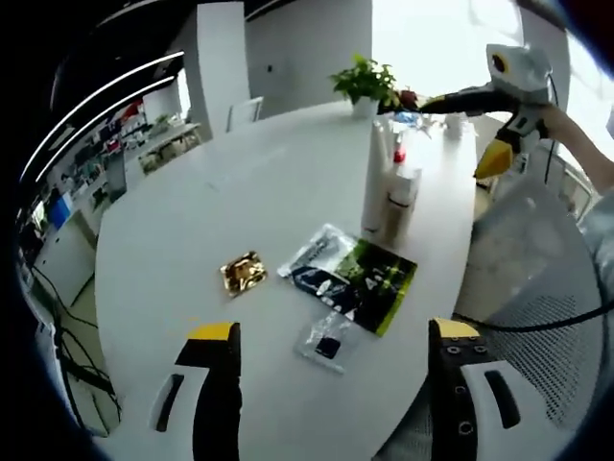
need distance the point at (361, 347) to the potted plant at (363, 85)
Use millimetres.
Approximately 1051mm.

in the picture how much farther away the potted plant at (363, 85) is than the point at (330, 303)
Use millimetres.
Around 553mm, I think.

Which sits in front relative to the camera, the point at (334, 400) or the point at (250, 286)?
It looks like the point at (334, 400) is nearer.

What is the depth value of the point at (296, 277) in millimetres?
About 264mm from the camera.

